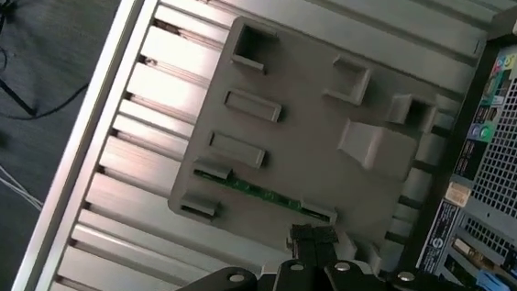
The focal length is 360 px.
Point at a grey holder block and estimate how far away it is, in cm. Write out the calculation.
Position in the image: (411, 110)
Opposite edges: (391, 105), (434, 118)
Apparent size = sqrt((434 - 391)**2 + (118 - 105)**2) = 45 px
Real size ~ 4.3 cm
Distance = focal length * real size / apparent size = 360 * 4.3 / 45 = 34.4 cm
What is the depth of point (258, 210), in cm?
36.2
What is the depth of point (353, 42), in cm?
37.0
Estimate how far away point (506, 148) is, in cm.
29.1
